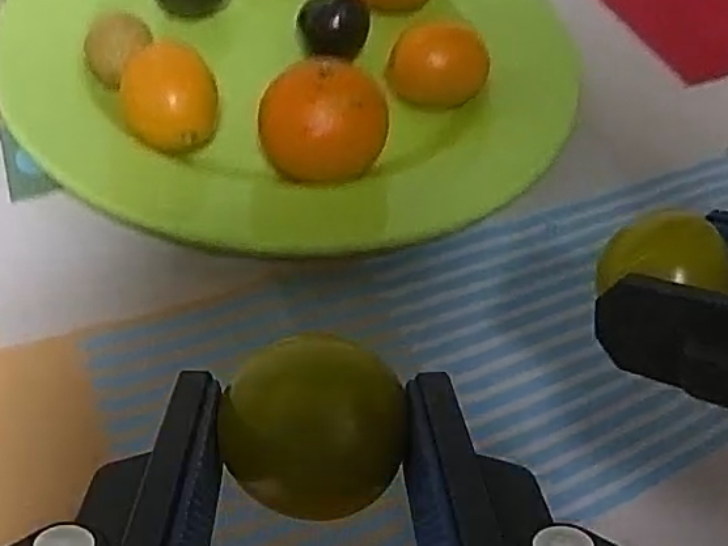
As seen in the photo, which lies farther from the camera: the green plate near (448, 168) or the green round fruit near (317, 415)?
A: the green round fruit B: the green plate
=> B: the green plate
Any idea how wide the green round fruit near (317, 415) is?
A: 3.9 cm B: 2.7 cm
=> B: 2.7 cm
